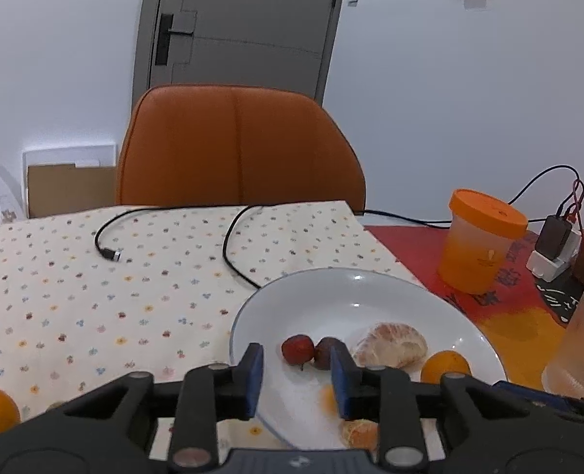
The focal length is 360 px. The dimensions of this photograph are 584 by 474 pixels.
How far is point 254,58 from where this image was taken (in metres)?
1.488

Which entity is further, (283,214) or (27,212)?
(27,212)

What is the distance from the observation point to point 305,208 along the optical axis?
20.72 inches

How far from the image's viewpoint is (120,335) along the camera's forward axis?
0.835 ft

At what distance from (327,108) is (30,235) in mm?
1515

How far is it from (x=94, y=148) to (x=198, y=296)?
4.616ft

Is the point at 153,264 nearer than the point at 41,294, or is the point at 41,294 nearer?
the point at 41,294

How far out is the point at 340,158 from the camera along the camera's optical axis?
0.689 m

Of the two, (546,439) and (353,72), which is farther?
(353,72)

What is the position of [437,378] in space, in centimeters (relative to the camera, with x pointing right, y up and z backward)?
(10.0, -9.6, -22.1)

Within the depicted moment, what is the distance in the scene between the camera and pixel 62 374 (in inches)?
8.26

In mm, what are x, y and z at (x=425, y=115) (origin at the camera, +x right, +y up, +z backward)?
(431, 402, -1080)

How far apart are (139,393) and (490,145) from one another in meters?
1.004

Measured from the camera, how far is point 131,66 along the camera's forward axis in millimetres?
1318

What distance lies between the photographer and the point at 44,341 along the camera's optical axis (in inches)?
9.08

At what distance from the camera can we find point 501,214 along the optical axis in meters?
0.363

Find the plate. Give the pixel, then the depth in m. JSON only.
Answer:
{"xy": [400, 292], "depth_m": 0.317}

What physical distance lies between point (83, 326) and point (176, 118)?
38.1 cm
